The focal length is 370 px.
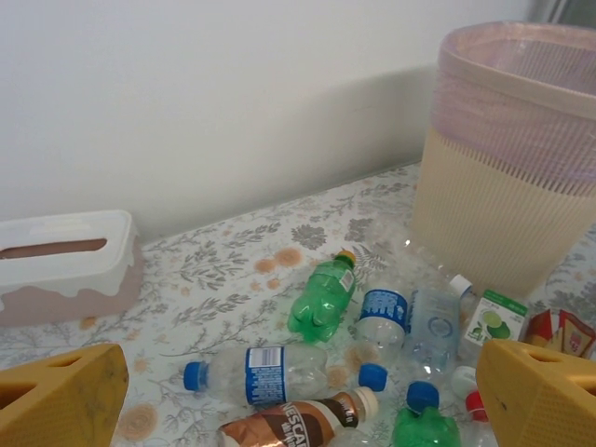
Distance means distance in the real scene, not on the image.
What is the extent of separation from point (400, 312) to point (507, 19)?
2.188ft

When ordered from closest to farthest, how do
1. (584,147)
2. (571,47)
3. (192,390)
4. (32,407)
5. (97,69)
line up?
(32,407) < (584,147) < (192,390) < (97,69) < (571,47)

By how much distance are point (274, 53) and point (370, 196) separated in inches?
12.14

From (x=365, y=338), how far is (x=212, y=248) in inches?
11.26

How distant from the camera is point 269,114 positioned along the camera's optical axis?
61.3cm

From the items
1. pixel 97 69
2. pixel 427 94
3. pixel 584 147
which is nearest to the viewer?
pixel 584 147

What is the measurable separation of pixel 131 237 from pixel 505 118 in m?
0.47

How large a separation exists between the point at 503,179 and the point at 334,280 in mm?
227

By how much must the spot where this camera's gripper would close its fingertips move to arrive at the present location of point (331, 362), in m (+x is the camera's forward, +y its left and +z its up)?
(0.353, -0.045, -0.135)

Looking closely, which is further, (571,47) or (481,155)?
(571,47)

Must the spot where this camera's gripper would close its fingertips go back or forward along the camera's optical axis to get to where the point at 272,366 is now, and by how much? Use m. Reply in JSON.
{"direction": "forward", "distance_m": 0.290}

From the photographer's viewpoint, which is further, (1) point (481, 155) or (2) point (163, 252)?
(2) point (163, 252)

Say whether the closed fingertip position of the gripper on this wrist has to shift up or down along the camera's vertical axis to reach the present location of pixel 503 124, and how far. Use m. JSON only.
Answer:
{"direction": "up", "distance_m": 0.138}

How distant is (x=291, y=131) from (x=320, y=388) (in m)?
0.43

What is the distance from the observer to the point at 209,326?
48.3cm

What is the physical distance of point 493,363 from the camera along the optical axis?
3.41 inches

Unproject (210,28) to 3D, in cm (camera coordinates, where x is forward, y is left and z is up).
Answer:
(49.0, 11.2, 26.3)

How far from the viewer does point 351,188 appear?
2.362 ft

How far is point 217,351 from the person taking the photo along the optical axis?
45.6 centimetres

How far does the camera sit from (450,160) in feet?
1.49

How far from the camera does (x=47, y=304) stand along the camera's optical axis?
45.3cm

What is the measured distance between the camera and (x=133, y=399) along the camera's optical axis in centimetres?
40.9

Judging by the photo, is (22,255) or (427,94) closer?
(22,255)

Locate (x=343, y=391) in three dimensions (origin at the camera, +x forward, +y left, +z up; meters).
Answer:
(0.419, -0.057, -0.193)

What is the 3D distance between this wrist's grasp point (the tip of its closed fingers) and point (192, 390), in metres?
0.36

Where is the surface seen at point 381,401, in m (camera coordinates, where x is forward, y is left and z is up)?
(0.410, -0.098, -0.200)

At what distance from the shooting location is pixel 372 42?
619 mm
